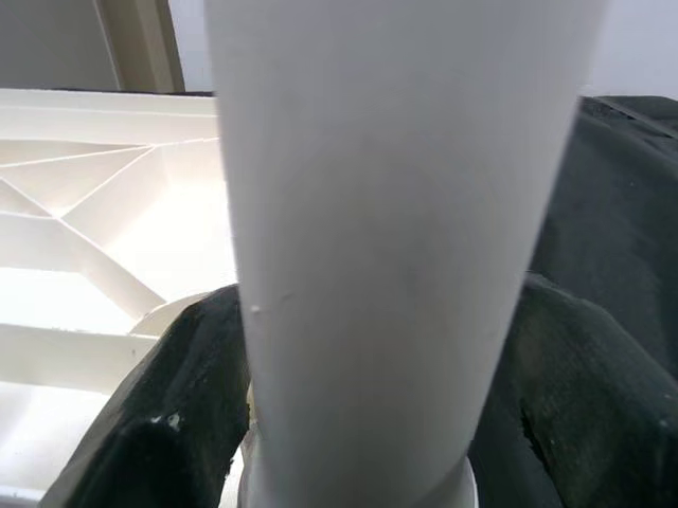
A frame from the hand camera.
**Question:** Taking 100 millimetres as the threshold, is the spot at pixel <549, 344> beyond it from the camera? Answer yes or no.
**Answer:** no

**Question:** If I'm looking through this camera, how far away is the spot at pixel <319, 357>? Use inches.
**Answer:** 2.2 inches

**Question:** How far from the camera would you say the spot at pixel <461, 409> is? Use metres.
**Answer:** 0.064 metres

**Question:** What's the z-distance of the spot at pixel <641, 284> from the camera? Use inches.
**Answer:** 7.0 inches

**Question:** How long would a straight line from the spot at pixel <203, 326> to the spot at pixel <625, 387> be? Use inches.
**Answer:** 2.4 inches

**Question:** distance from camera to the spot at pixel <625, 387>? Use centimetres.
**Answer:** 5.7 centimetres

